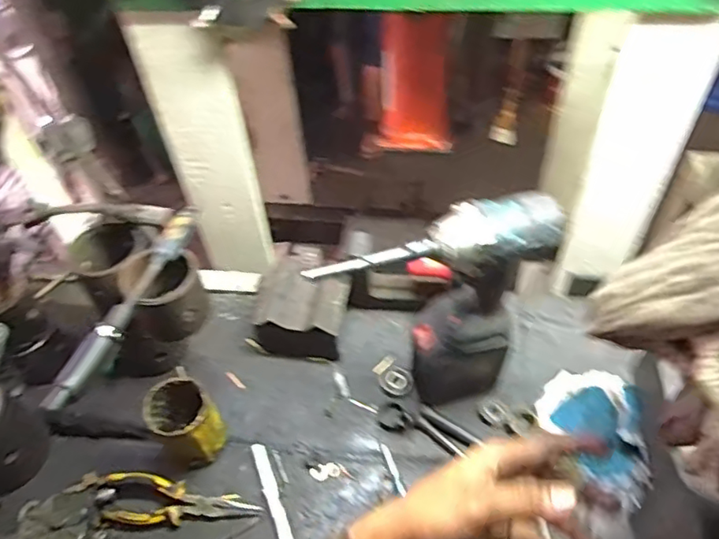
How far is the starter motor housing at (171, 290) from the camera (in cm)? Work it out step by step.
Edge pixels: (120, 293), (208, 293)
Real size across the view ≈ 10.8 cm
Apparent size = 208 − 120 = 88 px
Focal length ≈ 580 px
Depth = focal length × real size / apparent size = 580 × 10.8 / 88 = 71.2 cm
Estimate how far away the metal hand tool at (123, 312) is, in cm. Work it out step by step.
Edge pixels: (195, 208), (53, 411)
Real size across the view ≈ 27.6 cm
Apparent size = √((195 − 53)² + (411 − 208)²) = 248 px
Depth = focal length × real size / apparent size = 580 × 27.6 / 248 = 64.5 cm
